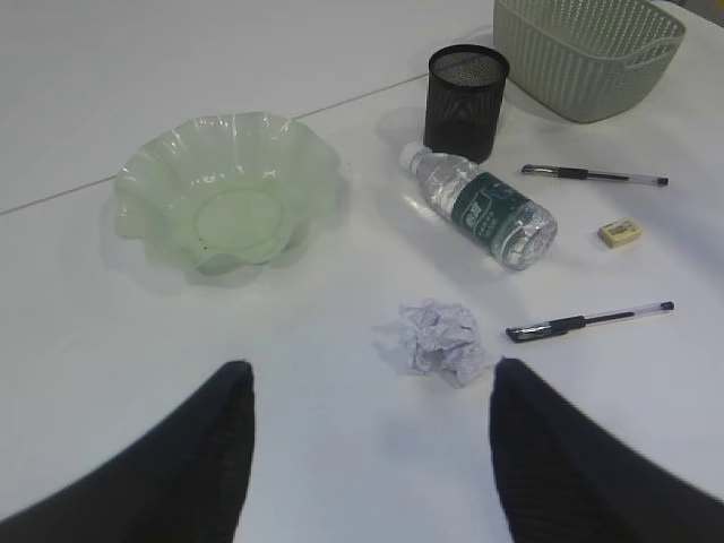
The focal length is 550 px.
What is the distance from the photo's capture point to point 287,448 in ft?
1.368

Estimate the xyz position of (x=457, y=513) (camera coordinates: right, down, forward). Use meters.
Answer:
(0.065, 0.179, 0.385)

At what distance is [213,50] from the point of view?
0.804m

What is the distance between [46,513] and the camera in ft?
0.223

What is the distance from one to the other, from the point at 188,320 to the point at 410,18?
0.594m

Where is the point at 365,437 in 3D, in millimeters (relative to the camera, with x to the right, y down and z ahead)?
(2, 139, 421)

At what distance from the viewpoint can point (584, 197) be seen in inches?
23.16

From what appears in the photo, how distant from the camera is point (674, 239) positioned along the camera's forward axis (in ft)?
1.795

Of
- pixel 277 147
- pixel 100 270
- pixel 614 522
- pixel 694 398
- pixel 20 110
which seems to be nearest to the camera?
pixel 614 522

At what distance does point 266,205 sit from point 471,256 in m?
0.218

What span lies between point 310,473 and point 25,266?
1.150 feet

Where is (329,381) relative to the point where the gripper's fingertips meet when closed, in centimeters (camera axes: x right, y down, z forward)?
(-3.0, 7.3, 33.2)

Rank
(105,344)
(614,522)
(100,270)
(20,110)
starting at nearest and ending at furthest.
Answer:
(614,522)
(105,344)
(100,270)
(20,110)

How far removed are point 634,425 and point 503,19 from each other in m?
0.498

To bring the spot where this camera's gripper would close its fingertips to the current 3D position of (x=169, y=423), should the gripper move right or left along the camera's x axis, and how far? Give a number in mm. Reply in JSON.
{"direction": "left", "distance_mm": 34}

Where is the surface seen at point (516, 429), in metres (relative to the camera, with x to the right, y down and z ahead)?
(0.027, 0.031, 0.100)

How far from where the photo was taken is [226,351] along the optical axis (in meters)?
0.474

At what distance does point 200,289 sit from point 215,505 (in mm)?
443

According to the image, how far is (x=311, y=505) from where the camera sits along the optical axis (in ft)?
1.279

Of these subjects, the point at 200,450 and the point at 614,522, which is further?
the point at 200,450

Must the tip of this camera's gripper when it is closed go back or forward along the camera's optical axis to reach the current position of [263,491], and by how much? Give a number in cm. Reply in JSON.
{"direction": "forward", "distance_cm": 27.6}

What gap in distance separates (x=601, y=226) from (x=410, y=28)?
445mm

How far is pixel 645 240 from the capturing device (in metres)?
0.547

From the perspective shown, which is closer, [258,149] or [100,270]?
[100,270]

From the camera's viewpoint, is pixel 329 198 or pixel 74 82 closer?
pixel 329 198

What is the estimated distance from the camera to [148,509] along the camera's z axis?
0.225 ft

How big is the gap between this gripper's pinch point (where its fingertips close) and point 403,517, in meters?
0.304
